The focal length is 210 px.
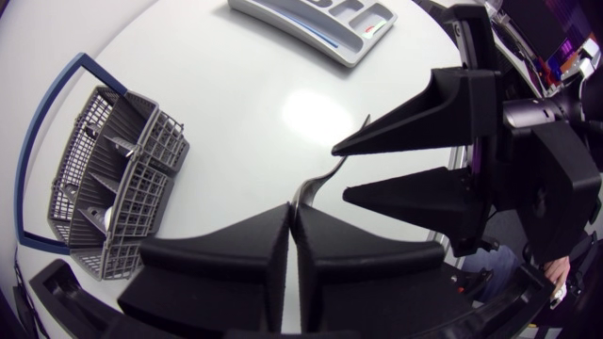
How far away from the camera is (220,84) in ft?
1.12

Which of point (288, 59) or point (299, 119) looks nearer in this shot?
point (299, 119)

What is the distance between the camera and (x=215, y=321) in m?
0.03

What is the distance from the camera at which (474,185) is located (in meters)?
0.09

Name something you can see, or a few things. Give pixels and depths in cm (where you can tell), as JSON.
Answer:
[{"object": "organizer", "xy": [320, 24], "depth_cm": 39.2}, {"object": "spoon", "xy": [326, 179]}, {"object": "basket", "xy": [114, 179], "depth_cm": 21.3}]

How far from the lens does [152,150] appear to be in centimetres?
20.1

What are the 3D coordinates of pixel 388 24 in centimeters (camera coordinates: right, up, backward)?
(22.6, 30.3, -40.0)

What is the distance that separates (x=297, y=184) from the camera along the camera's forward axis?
0.30 meters

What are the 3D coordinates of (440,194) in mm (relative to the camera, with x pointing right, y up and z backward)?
(85, -23, -100)

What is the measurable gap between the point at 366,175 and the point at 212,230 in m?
0.24

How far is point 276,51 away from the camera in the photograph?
375mm

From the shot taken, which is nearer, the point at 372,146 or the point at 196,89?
the point at 372,146

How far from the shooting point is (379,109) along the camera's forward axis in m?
0.35

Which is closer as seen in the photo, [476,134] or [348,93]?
[476,134]

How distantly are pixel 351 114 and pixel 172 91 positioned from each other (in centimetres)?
31.9

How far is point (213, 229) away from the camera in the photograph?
27.0 centimetres

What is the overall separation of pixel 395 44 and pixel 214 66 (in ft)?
1.33

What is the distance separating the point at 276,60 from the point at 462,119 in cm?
35.2
